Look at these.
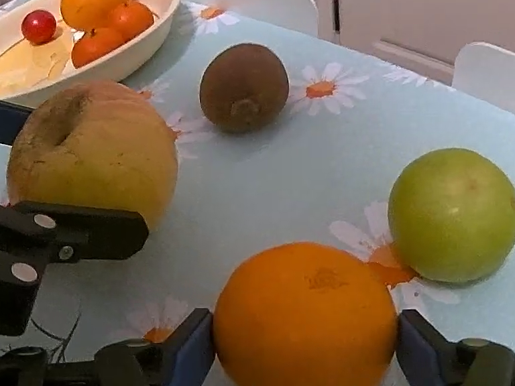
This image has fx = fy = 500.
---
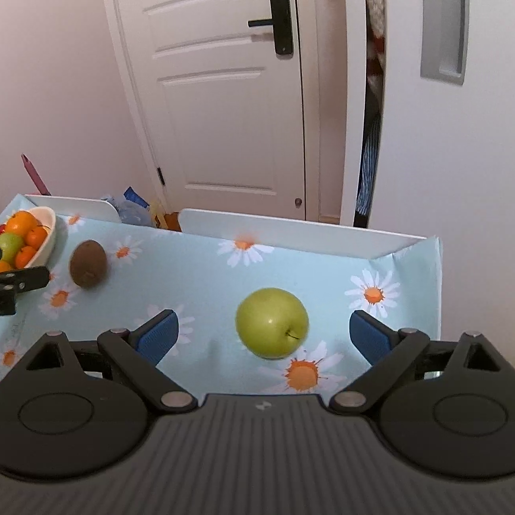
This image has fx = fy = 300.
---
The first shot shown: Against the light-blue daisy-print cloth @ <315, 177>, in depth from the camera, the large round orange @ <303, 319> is closer.
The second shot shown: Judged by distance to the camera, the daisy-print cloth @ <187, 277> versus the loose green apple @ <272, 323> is farther.
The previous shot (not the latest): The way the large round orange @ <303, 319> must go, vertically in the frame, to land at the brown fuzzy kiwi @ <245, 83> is up.
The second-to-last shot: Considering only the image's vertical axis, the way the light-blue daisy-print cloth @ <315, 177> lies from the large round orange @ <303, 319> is up.
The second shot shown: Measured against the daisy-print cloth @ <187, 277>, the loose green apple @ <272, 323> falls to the right in the image.
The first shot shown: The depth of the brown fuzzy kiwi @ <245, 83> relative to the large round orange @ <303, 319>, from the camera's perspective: farther.
